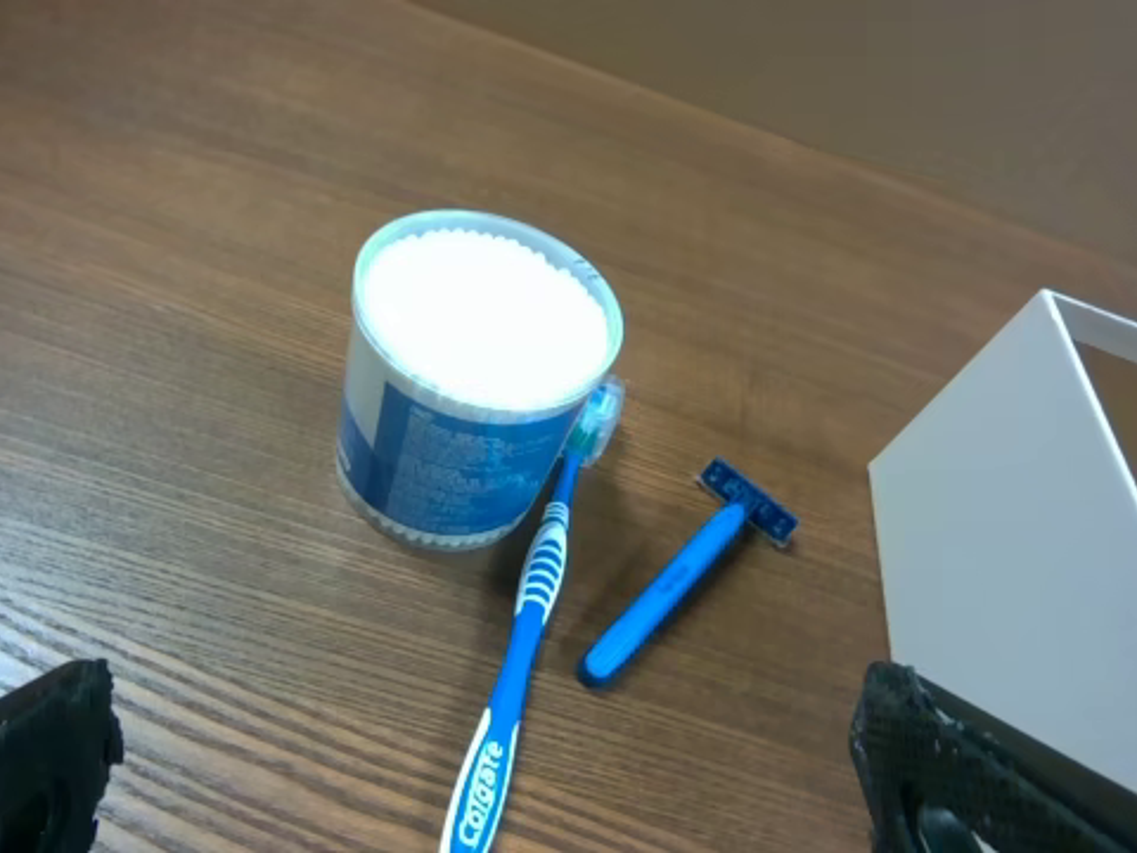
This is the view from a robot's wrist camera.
Prompt: depth from camera for the blue razor at (754, 508)
Response: 29.9 cm

Prompt: depth from camera for the toothbrush at (479, 794)
Response: 21.1 cm

Prompt: depth from camera for the white-lidded blue jar
Response: 22.3 cm

Prompt: Give an estimate of the overall length of the white-lidded blue jar.
Response: 11.1 cm

Prompt: how wide is the white-lidded blue jar, more than 4 cm? (Y/N)
Response: Y

Prompt: Using depth, how far is the blue razor at (754, 508) from the toothbrush at (479, 794)?
Response: 15.4 cm

